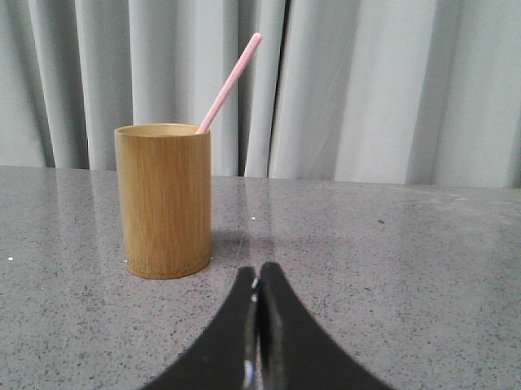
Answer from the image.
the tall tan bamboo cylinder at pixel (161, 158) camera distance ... 32.3 cm
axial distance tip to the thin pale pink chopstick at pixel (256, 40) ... 24.8 cm
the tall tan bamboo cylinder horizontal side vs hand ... left
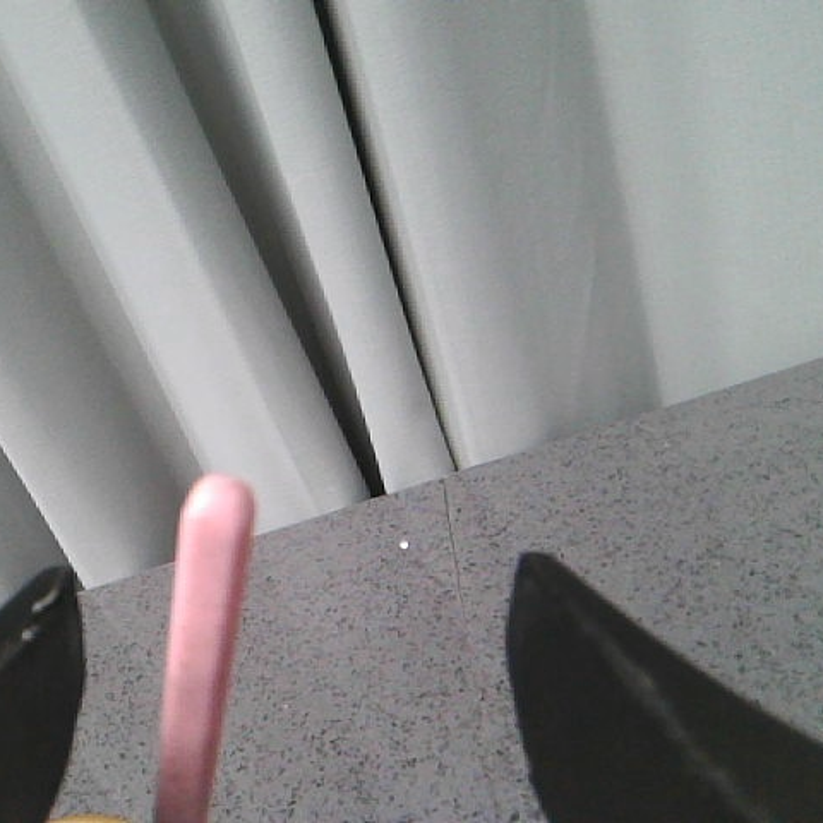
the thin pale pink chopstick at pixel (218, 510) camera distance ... 8.5 cm
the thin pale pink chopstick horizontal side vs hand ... left
